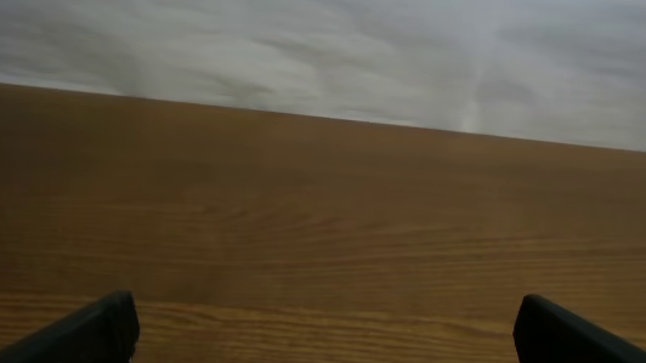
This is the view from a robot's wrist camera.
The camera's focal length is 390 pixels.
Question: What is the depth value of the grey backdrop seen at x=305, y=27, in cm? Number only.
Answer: 55.9

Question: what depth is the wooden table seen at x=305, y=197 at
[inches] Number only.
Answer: 17.4

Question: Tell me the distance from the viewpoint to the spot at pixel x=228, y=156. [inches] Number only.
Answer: 19.6

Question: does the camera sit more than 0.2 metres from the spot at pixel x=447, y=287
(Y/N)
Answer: Y

